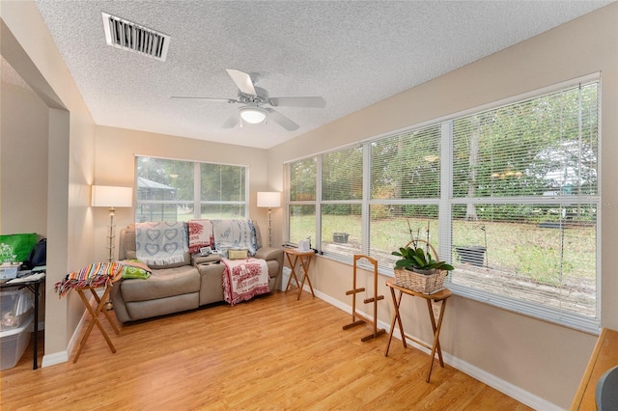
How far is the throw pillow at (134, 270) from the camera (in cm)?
296.2
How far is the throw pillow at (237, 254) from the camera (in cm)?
393.0
